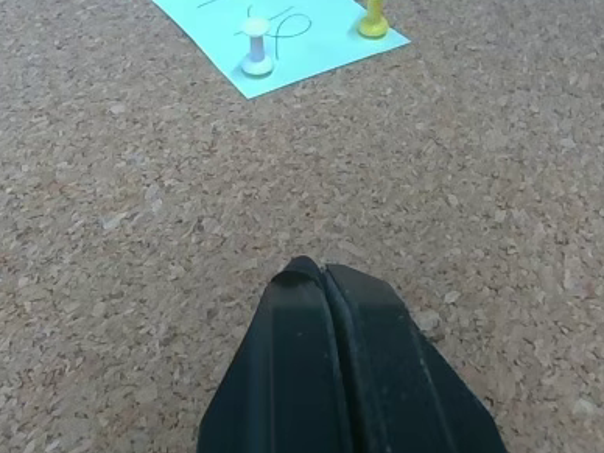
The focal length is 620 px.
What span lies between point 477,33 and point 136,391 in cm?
12.9

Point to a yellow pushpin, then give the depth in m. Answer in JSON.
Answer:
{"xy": [372, 10], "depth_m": 0.160}

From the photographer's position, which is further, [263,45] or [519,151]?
[263,45]

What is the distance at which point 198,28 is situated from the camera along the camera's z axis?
0.164 meters

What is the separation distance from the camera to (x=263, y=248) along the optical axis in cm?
11.4

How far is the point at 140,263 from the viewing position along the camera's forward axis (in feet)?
0.360

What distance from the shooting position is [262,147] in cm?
13.3

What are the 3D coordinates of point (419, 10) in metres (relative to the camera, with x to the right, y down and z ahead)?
(0.033, -0.061, 0.174)

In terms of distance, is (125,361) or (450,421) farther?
(125,361)

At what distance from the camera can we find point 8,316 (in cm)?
10.1

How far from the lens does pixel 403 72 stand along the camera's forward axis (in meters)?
0.154

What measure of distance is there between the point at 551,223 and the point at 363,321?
0.061 metres

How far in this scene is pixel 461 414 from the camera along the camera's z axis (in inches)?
2.62

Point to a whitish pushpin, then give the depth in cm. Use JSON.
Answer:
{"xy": [259, 47], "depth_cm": 15.5}

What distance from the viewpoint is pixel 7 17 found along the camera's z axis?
16.4 cm

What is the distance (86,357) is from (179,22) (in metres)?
0.103

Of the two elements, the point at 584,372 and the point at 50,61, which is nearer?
the point at 584,372

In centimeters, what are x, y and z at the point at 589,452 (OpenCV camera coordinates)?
(4.2, 3.3, 9.1)

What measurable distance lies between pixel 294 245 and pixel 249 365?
46 millimetres
